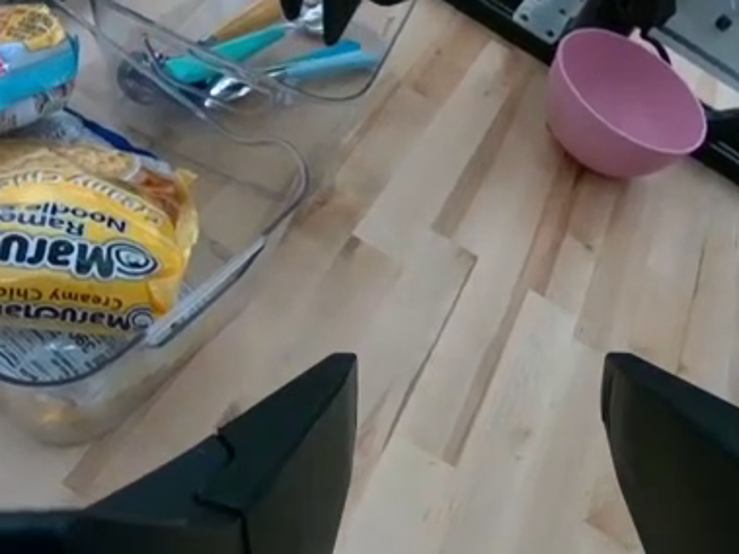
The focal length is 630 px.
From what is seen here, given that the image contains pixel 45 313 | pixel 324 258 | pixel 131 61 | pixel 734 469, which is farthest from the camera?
pixel 131 61

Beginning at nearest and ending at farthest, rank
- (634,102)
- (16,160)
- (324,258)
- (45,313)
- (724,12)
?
(45,313) → (16,160) → (324,258) → (634,102) → (724,12)

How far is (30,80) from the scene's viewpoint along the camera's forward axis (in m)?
0.315

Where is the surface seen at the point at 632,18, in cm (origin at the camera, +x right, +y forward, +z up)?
(24.8, 56.8, 24.3)

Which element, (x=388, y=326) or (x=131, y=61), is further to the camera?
(x=131, y=61)

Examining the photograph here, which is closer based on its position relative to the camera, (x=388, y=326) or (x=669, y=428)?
(x=669, y=428)

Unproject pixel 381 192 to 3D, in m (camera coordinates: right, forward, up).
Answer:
(0.010, 0.472, 0.063)

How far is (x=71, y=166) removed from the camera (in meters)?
0.304

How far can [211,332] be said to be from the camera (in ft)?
1.232

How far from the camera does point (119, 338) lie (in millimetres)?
285

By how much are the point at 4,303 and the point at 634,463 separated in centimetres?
24.7

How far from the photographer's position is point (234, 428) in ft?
0.255

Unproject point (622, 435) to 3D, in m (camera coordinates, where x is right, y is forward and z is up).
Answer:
(0.039, 0.094, -0.025)

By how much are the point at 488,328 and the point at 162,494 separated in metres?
0.385

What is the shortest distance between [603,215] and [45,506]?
0.447 m

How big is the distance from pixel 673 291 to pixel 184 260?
39.9 cm

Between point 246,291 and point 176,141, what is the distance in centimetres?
12.4

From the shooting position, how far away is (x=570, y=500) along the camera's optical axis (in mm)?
380

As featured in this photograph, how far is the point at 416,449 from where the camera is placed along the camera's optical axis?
0.371 meters

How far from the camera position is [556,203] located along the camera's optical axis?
52.1cm

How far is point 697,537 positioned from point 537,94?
576mm

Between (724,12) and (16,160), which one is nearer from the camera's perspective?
(16,160)

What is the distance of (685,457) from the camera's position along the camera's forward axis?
76 millimetres
